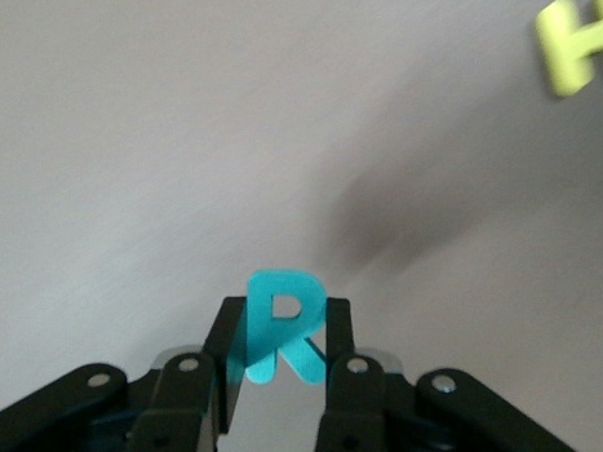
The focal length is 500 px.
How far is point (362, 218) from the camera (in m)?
0.199
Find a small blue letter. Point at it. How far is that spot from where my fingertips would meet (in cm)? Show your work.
Where the fingertips would meet: pixel (285, 342), depth ~ 16.4 cm
Small blue letter: pixel (270, 335), depth ~ 14.5 cm
Forward = object depth - fingertip depth = 14.5 - 16.4 = -1.9 cm
Right of the fingertips ~ -0.3 cm
Down from the fingertips ~ -0.9 cm
Distance = sqrt(forward**2 + right**2 + down**2) = sqrt((-1.9)**2 + (-0.3)**2 + (-0.9)**2) = 2.1 cm
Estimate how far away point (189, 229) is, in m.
0.209
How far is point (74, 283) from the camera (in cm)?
22.1
